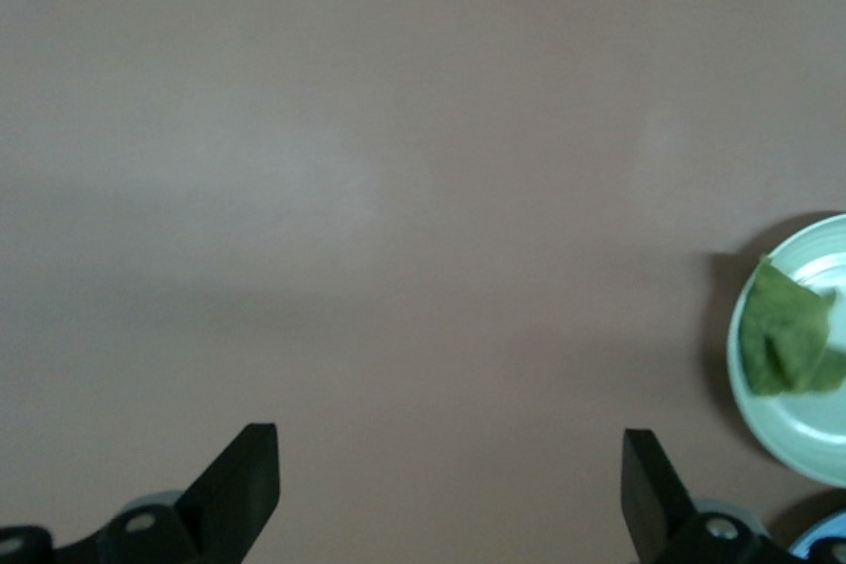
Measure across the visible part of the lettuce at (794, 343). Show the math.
Real span ~ 9.4 cm
Edge pixels: (756, 269), (819, 392)
Apparent span = sqrt((819 - 756)**2 + (392 - 269)**2) = 138 px
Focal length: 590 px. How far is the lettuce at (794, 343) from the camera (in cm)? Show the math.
Distance = focal length * real span / apparent span = 590 * 9.4 / 138 = 40.2 cm
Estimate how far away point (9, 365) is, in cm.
45.9
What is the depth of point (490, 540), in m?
0.453
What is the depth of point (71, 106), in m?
0.451
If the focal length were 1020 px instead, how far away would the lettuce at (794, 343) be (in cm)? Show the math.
Distance = focal length * real span / apparent span = 1020 * 9.4 / 138 = 69.5 cm
